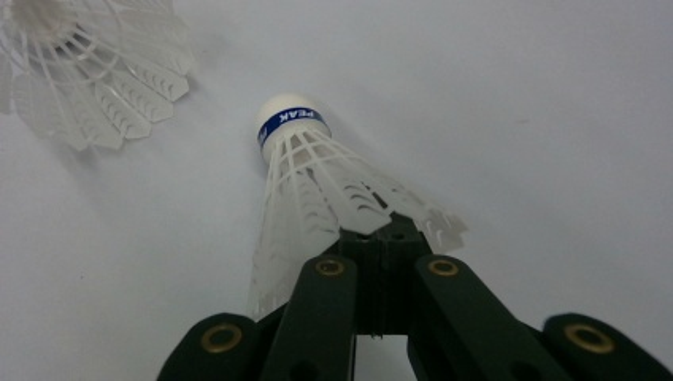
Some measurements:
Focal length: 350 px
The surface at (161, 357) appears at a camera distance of 11 cm.
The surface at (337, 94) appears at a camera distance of 15 cm.
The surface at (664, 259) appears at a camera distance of 14 cm.
